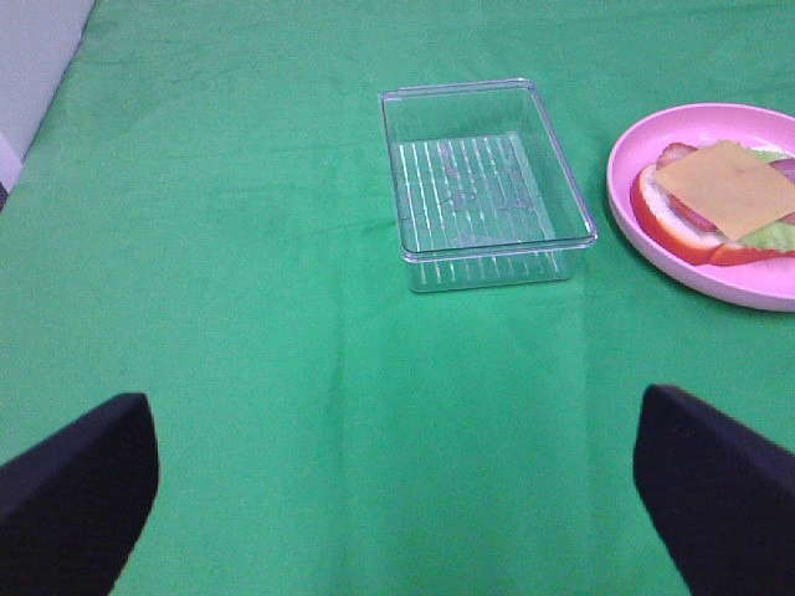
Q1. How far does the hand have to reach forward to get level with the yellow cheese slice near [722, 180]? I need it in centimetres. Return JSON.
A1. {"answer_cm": 36}

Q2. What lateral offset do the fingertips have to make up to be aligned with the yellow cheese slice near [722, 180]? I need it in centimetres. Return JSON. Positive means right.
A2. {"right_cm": 25}

